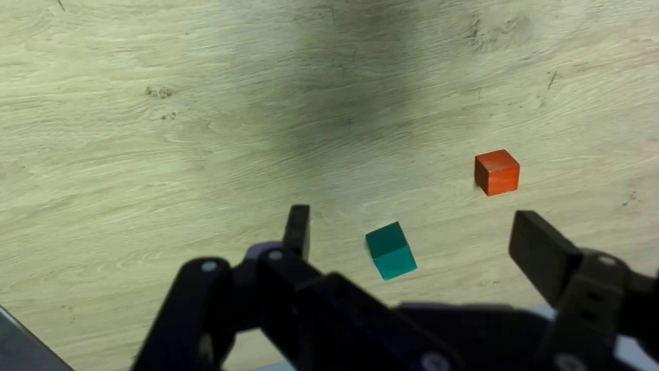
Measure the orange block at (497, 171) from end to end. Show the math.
Real size ≈ 5.3 cm
Opposite edges: (475, 177), (519, 167)
Size in pixels = sqrt((519 - 475)^2 + (177 - 167)^2) = 45 px
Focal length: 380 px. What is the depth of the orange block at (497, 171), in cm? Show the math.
Distance = focal length * real size / size in pixels = 380 * 5.3 / 45 = 44.8 cm
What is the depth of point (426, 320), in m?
0.092
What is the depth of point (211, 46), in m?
0.358
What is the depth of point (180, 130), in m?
0.403
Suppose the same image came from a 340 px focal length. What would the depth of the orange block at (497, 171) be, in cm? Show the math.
Distance = focal length * real size / size in pixels = 340 * 5.3 / 45 = 40.0 cm
